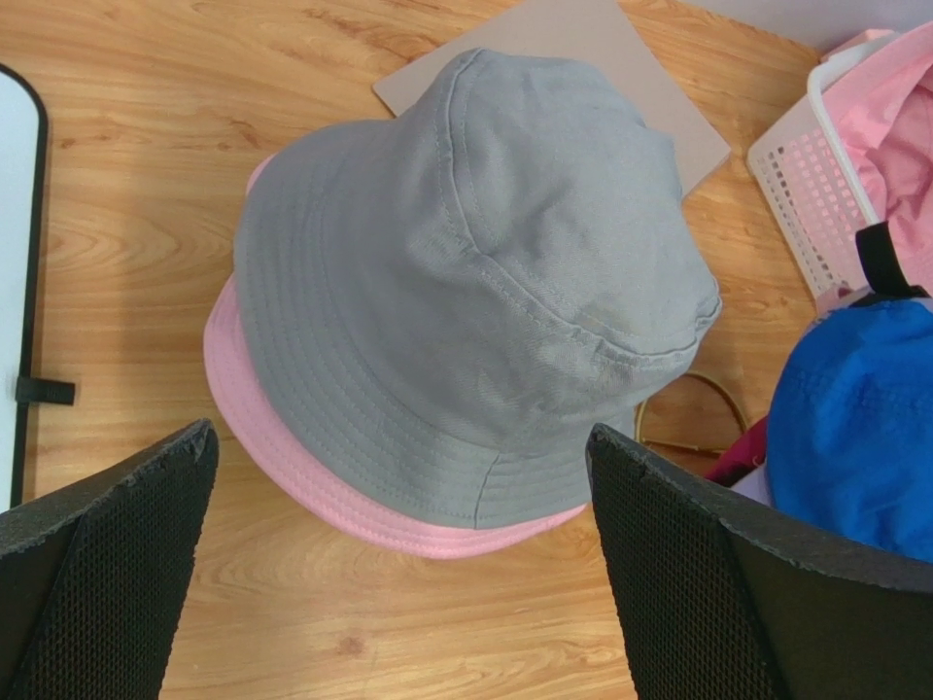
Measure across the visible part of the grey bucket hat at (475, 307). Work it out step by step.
Actual size ≈ 21.8 cm
Edge pixels: (235, 434), (682, 199)
Apparent size = sqrt((682 - 235)^2 + (434 - 199)^2) = 505 px
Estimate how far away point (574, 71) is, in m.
0.242
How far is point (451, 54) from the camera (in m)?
0.528
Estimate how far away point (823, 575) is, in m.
0.065
